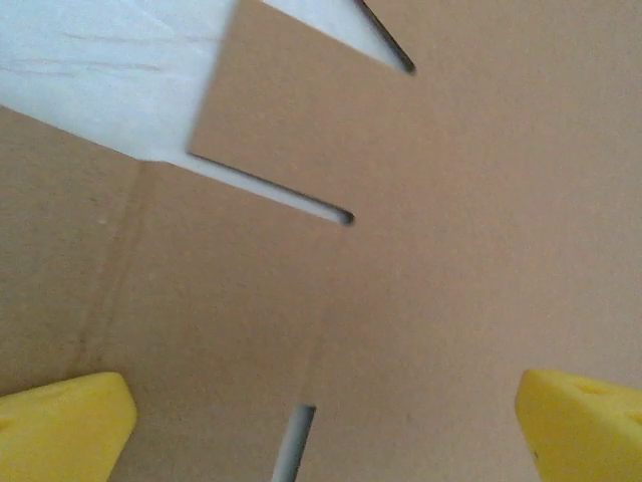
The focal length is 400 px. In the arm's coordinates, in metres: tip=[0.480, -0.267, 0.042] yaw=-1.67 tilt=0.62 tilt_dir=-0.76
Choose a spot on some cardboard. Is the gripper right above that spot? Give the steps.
Cardboard: at (485, 170)
Spot straight below the gripper: (292, 370)
Gap right in the picture ≈ 0.068 m
Gap up in the picture ≈ 0.059 m
Picture right, in the arm's axes = (cos(yaw), sin(yaw)) = (cos(-1.67), sin(-1.67)) = (-0.099, -0.995)
Picture up, in the arm's axes = (-sin(yaw), cos(yaw)) = (0.995, -0.099)
Move = gap right × picture right + gap up × picture up = 0.068 × (-0.099, -0.995) + 0.059 × (0.995, -0.099) = (0.052, -0.074) m
Goal = tip + move = (0.480, -0.267) + (0.052, -0.074) = (0.532, -0.341) m
Length of the move = √(0.052² + (-0.074)²) = 0.090 m
Lined up (within 0.02 m)? 0.090 ≥ 0.02, so no
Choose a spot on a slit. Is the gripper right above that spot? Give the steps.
Slit: at (295, 439)
Spot straight below the gripper: (292, 370)
Gap right in the picture ≈ 0.001 m
Gap up in the picture ≈ -0.020 m
Picture right, in the arm's axes = (cos(yaw), sin(yaw)) = (cos(-1.67), sin(-1.67)) = (-0.099, -0.995)
Picture up, in the arm's axes = (-sin(yaw), cos(yaw)) = (0.995, -0.099)
Move = gap right × picture right + gap up × picture up = 0.001 × (-0.099, -0.995) + (-0.020) × (0.995, -0.099) = (-0.020, 0.001) m
Goal = tip + move = (0.480, -0.267) + (-0.020, 0.001) = (0.460, -0.266) m
Length of the move = √((-0.020)² + 0.001²) = 0.02002 m
Lined up (within 0.02 m)? 0.02002 ≥ 0.02, so no
